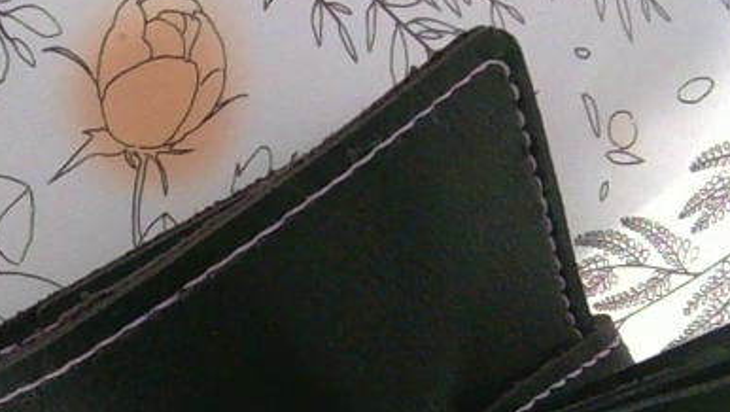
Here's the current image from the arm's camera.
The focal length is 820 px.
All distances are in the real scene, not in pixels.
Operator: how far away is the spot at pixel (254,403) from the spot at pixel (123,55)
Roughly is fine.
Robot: 4cm.
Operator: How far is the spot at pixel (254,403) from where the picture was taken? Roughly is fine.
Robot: 9cm.
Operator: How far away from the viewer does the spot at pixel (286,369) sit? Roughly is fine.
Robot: 9cm.
